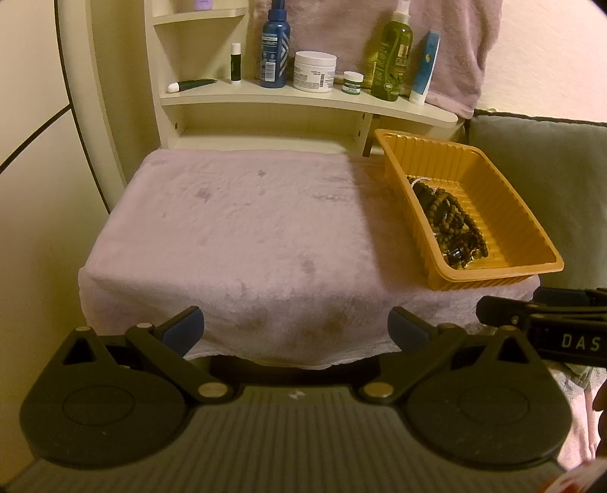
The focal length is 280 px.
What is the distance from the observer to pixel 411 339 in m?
0.103

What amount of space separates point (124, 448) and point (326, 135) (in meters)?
0.527

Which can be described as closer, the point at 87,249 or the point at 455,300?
the point at 455,300

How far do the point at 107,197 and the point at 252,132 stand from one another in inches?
14.65

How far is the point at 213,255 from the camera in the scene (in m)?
0.283

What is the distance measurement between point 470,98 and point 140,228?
590 millimetres

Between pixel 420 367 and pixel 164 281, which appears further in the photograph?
pixel 164 281

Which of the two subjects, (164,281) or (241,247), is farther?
(241,247)

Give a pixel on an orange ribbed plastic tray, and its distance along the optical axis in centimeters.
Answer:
(523, 212), 31.0 centimeters

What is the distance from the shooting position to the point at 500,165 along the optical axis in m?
0.380

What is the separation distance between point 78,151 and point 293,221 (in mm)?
454

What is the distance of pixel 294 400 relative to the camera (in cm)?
5.6

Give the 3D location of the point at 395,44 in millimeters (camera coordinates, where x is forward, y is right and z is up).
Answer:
(334, 145, 296)

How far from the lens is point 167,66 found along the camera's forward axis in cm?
34.5

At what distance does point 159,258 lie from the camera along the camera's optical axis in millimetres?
272

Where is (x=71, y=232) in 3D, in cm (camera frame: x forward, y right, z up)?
(42.9, -45.0, 1.7)

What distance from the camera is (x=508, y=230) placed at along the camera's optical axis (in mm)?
334

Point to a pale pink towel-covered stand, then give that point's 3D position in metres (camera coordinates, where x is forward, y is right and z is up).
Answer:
[242, 228], at (0.312, -0.062, 0.014)

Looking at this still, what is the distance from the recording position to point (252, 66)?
396mm
